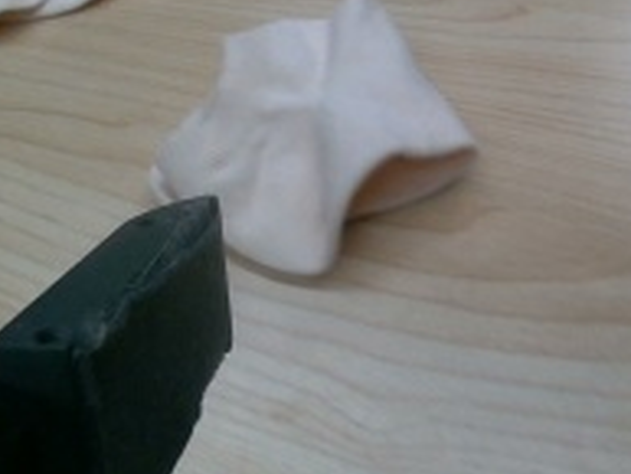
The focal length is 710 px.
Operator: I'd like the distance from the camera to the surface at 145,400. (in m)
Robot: Roughly 0.078 meters.
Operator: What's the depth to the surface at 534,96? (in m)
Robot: Roughly 0.233 meters.
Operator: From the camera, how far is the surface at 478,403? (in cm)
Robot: Roughly 17.7 centimeters.
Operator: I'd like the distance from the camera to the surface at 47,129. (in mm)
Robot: Roughly 272 millimeters.
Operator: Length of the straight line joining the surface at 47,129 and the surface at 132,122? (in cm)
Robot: Roughly 3.1 centimeters.
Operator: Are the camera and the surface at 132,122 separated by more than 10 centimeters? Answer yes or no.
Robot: Yes.
